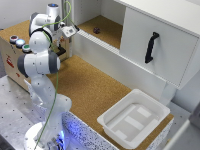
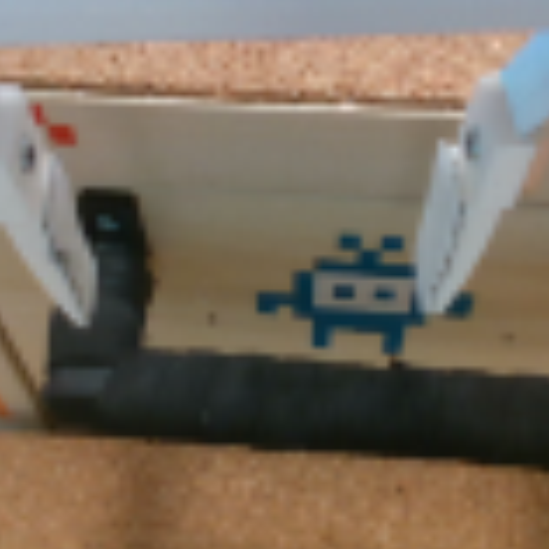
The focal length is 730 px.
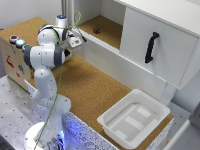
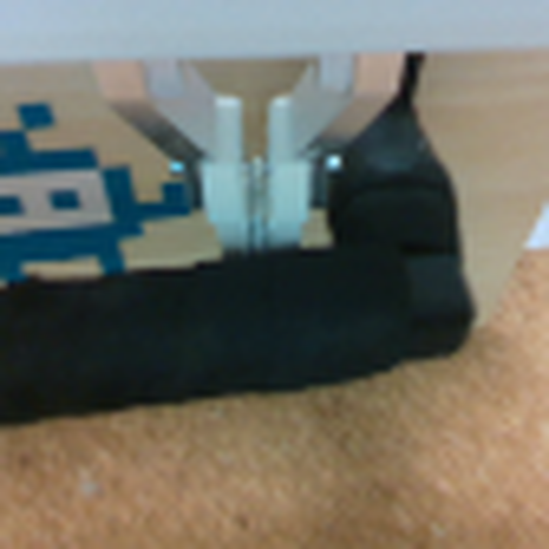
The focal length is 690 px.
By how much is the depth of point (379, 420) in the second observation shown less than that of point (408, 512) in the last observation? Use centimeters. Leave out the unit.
5.8

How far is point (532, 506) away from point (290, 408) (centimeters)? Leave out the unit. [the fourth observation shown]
10.7

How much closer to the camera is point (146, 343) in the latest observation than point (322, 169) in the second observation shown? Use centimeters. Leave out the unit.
10.9

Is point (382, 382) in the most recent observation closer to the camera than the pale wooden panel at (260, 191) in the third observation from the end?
no

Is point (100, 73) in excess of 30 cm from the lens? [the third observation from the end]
no

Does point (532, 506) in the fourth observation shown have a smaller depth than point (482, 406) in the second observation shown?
no

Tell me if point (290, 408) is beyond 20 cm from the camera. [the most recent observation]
yes

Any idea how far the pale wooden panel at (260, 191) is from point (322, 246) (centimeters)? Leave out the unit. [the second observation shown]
3.8

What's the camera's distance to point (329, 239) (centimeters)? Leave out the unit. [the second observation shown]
27.5

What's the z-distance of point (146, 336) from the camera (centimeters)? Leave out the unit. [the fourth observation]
13.5

